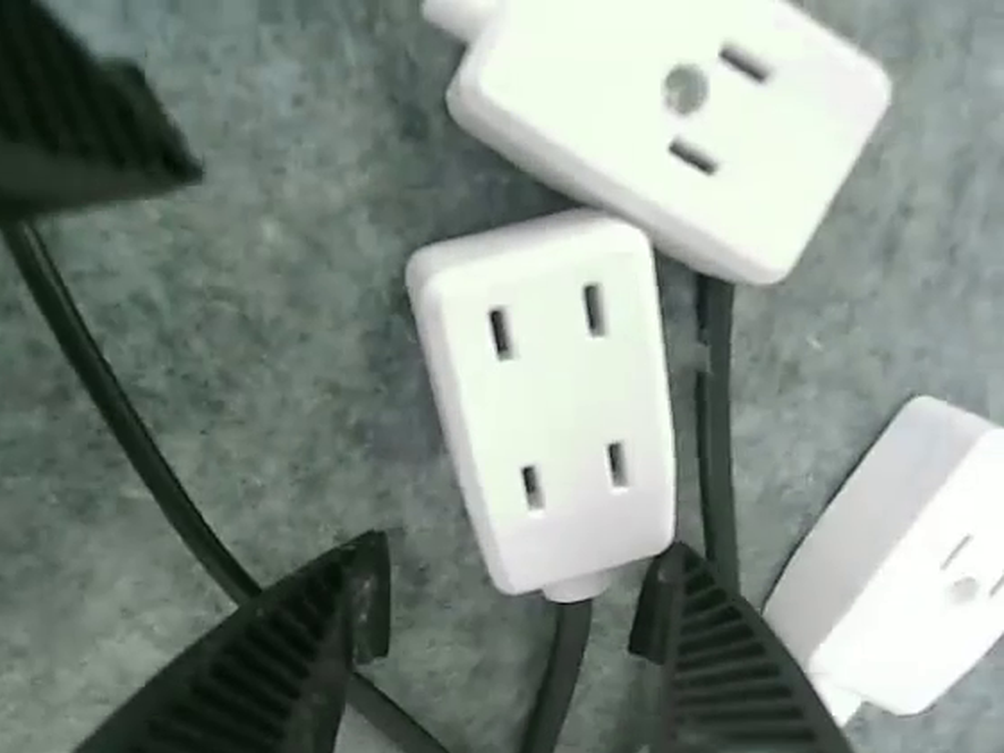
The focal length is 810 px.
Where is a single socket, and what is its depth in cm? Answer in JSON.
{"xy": [664, 109], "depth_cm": 10.4}
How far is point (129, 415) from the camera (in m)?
0.119
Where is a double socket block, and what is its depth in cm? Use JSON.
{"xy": [557, 392], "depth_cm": 11.3}
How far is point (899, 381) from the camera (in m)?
0.150
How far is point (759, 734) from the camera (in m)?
0.087
